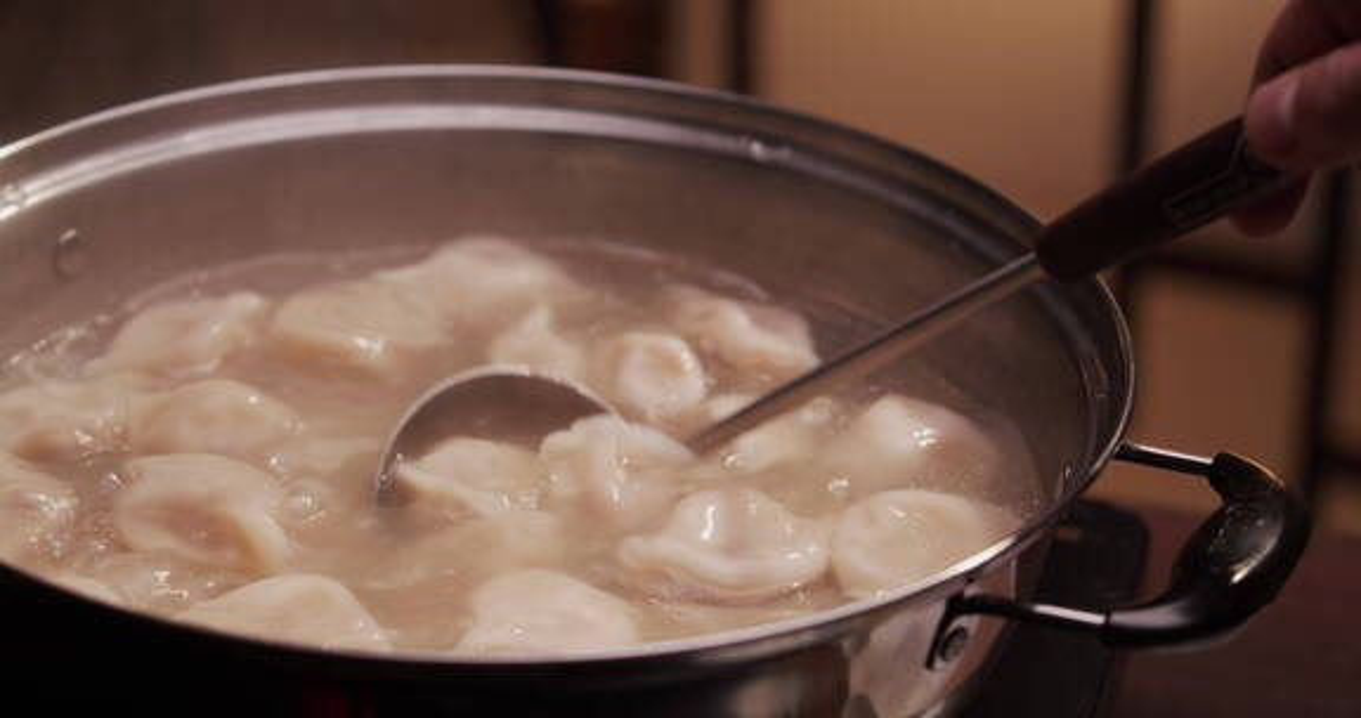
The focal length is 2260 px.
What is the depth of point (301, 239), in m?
0.80
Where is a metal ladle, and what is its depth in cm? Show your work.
Location: (1057, 253)
Edge pixels: (376, 480), (1284, 175)
Size in the image = √((1284 - 376)² + (480 - 175)²) = 958 px
Actual size ≈ 25.7 cm
Distance from the camera = focal length · actual size / size in the image = 2260 · 25.7 / 958 = 60.6 cm
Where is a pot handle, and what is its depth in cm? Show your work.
Location: (1203, 563)
Edge pixels: (958, 615), (1303, 506)
Size in the image = √((1303 - 958)² + (615 - 506)²) = 362 px
Actual size ≈ 8.4 cm
Distance from the camera = focal length · actual size / size in the image = 2260 · 8.4 / 362 = 52.4 cm
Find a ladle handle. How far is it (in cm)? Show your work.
Location: (1158, 204)
Edge pixels: (1040, 260), (1255, 157)
Size in the image = √((1255 - 1040)² + (260 - 157)²) = 238 px
Actual size ≈ 6.2 cm
Distance from the camera = focal length · actual size / size in the image = 2260 · 6.2 / 238 = 58.9 cm
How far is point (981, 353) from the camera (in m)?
0.73
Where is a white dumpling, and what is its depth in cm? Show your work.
Location: (728, 549)
Edge pixels: (620, 553), (825, 544)
Size in the image = √((825 - 620)² + (553 - 544)²) = 205 px
Actual size ≈ 5.7 cm
Distance from the camera = focal length · actual size / size in the image = 2260 · 5.7 / 205 = 62.8 cm
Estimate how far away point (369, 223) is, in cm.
80.7
